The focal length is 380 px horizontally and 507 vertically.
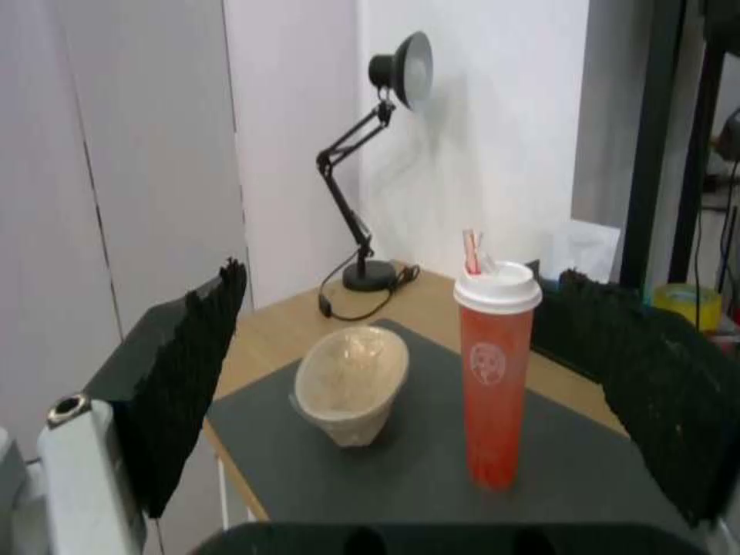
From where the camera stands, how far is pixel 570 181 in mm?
765

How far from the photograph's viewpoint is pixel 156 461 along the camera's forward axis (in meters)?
0.073

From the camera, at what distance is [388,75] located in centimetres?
85.1

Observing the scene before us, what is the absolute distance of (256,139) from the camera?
3.954 ft

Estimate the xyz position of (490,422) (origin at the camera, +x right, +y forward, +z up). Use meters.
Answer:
(0.130, 0.402, -0.117)

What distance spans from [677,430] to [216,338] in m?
0.108

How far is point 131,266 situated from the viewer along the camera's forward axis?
105.8 cm

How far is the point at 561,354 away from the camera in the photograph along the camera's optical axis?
2.069ft

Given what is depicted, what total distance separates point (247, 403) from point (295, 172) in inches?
31.52

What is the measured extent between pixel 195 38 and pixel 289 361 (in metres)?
0.841

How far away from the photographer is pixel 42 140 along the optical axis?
0.898 metres

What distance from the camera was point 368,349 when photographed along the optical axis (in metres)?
0.591

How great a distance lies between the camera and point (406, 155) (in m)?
1.108

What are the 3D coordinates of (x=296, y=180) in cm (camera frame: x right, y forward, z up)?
(-24.9, 125.8, 24.4)

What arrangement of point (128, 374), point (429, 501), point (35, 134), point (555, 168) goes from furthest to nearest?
point (35, 134)
point (555, 168)
point (429, 501)
point (128, 374)

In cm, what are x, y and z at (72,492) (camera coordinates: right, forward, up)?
(-4.5, 5.6, -2.4)

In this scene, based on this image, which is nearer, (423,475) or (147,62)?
(423,475)

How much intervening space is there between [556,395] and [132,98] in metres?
1.141

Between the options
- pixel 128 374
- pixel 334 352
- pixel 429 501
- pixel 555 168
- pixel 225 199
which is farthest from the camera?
pixel 225 199

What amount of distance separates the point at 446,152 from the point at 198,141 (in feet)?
2.423

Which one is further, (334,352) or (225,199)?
(225,199)

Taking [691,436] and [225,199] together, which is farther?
[225,199]

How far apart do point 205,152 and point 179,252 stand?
0.245 m
